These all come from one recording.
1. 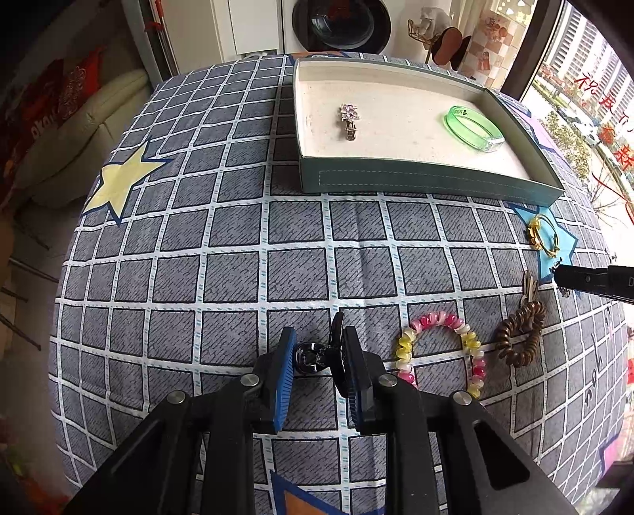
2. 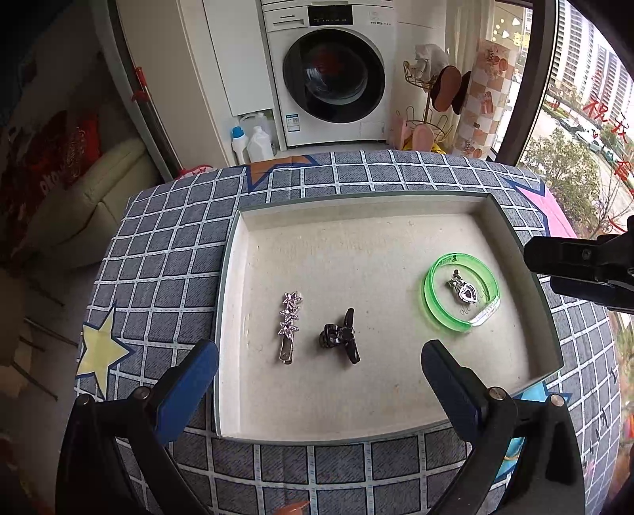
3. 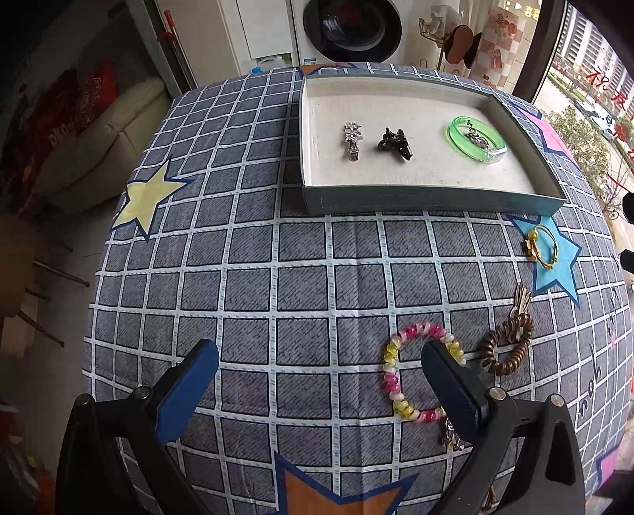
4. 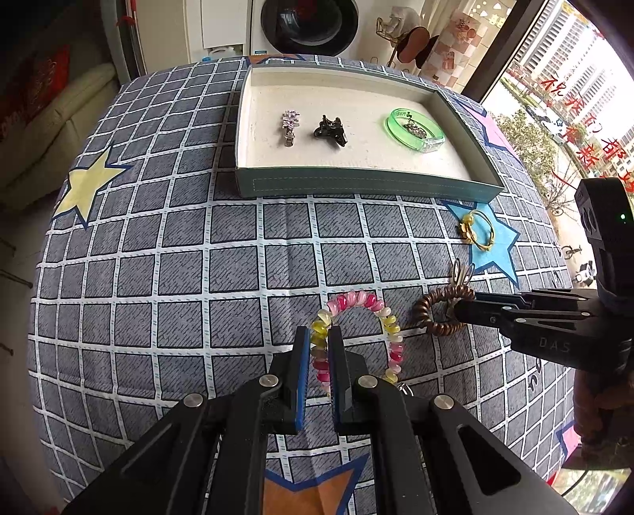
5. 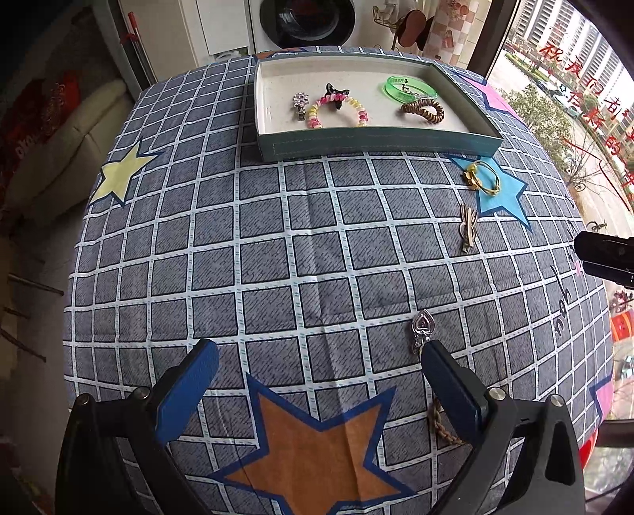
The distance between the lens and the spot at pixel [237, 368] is 15.6 cm.
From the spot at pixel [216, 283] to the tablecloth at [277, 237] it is 5.9 cm.
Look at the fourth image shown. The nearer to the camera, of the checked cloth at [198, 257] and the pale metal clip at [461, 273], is the checked cloth.
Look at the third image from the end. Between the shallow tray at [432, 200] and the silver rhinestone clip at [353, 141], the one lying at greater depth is the silver rhinestone clip.
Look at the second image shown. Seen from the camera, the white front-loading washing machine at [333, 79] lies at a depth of 86.4 cm.
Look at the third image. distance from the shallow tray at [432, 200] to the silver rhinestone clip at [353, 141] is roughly 10.0 cm
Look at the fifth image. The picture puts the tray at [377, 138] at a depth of 20.4 cm.
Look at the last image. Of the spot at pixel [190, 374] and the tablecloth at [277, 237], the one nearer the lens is the spot at pixel [190, 374].
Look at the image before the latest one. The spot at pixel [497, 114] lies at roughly 265.4 cm from the camera.
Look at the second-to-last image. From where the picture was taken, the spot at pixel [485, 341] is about 18.3 cm away.
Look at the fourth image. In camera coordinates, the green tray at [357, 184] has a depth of 19.5 cm.
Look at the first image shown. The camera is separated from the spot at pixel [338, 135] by 19.7 cm.
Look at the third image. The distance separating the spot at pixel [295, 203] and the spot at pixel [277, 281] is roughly 7.1 cm.
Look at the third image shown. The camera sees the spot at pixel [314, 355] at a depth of 16.1 cm.
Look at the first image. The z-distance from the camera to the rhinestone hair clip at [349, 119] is 19.7 cm.
